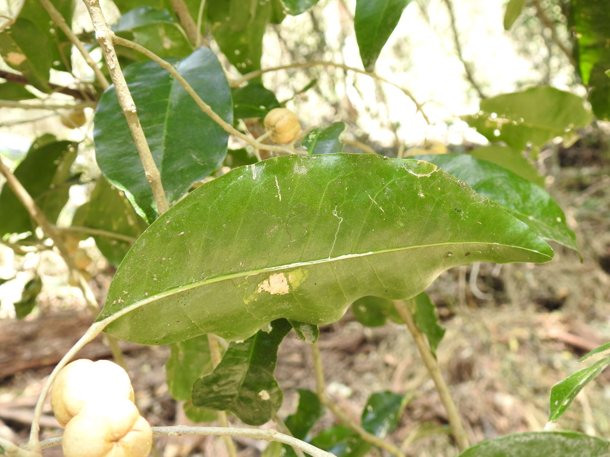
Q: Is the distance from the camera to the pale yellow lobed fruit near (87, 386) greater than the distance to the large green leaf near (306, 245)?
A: No
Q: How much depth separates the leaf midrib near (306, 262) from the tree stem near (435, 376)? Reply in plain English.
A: Something like 4.0 inches.
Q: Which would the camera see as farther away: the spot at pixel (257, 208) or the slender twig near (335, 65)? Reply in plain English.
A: It's the slender twig near (335, 65).
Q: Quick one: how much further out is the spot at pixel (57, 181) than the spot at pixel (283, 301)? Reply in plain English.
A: About 5.8 inches further away.
